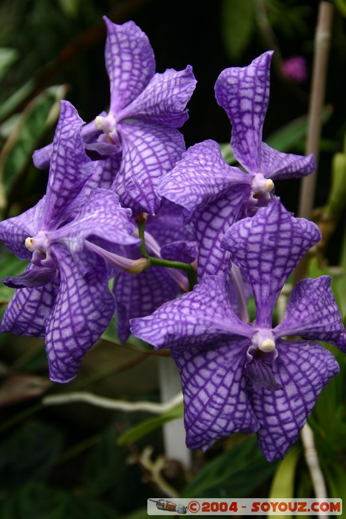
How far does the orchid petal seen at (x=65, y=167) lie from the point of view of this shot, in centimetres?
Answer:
approximately 34.7 cm
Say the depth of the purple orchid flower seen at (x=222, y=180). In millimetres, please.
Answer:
approximately 347 mm
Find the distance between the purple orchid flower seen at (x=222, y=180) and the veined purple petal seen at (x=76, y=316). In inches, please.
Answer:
approximately 3.0 in
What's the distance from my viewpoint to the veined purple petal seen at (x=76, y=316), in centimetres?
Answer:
approximately 33.6 cm
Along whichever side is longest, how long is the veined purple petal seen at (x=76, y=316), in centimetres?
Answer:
approximately 4.7 cm
